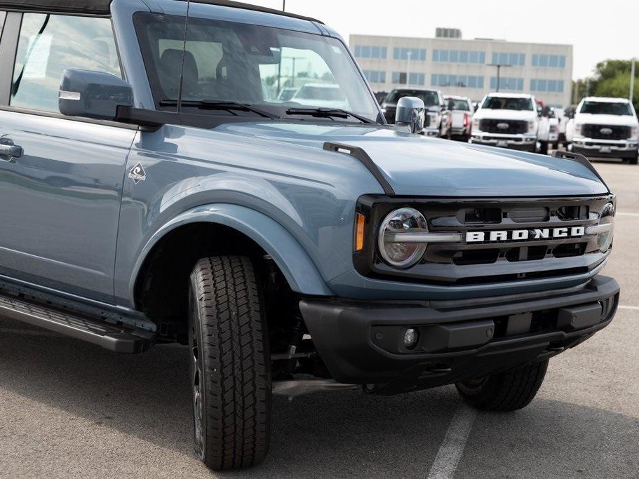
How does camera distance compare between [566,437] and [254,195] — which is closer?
[254,195]

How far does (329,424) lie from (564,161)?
5.29 feet

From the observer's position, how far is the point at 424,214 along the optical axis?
135 inches

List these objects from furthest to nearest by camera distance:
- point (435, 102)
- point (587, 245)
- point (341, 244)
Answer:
point (435, 102) → point (587, 245) → point (341, 244)

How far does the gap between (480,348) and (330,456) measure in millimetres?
928

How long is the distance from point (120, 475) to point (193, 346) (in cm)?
56

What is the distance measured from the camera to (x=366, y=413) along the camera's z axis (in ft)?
15.3

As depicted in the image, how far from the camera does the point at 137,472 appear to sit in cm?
378

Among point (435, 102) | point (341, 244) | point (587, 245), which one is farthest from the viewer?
point (435, 102)

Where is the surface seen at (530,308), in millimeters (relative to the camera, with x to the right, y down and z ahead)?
(795, 259, 3635)

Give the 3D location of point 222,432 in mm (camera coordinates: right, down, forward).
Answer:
(-364, 725, 3645)

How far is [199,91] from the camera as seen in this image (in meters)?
4.42

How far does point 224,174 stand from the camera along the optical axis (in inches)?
148

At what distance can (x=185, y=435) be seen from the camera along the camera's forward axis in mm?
4236

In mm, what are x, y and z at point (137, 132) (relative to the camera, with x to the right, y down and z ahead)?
(-776, -456, 4149)

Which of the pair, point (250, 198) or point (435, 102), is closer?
point (250, 198)

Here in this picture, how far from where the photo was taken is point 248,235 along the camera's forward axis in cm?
356

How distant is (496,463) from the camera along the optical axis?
4020 mm

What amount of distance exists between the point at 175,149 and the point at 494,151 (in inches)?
55.9

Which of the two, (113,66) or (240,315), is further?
(113,66)

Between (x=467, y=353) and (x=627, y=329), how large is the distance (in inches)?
139

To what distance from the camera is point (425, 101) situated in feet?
95.5

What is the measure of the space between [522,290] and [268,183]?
3.49ft
